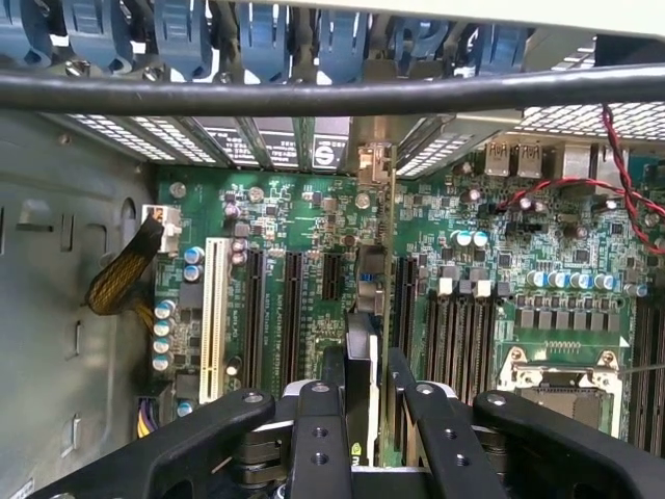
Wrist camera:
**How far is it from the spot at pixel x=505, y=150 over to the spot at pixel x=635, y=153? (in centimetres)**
7.3

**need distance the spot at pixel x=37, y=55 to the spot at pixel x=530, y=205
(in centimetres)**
21.8

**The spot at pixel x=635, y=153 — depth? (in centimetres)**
21.8

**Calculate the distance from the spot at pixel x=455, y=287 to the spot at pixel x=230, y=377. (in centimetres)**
13.0

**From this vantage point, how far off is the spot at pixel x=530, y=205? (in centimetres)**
22.0

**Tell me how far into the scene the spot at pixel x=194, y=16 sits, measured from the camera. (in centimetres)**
9.7

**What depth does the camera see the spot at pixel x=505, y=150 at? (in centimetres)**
21.2

